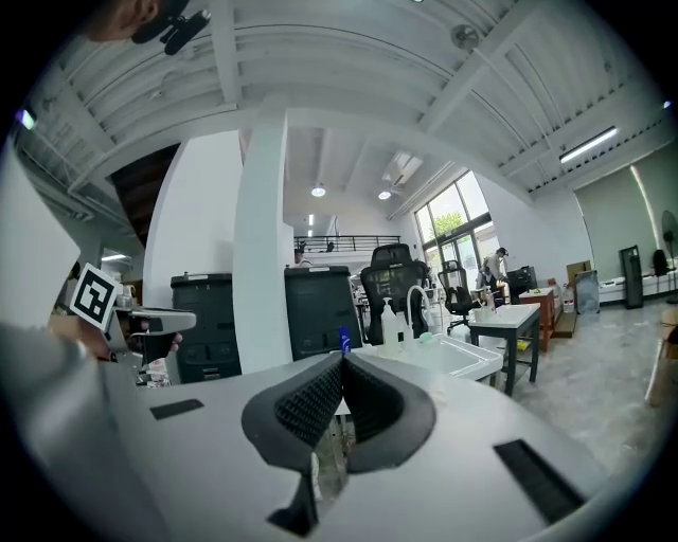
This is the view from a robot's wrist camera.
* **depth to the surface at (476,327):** 1.050 m
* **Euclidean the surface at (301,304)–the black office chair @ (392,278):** 0.700 m
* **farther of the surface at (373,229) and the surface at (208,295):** the surface at (373,229)
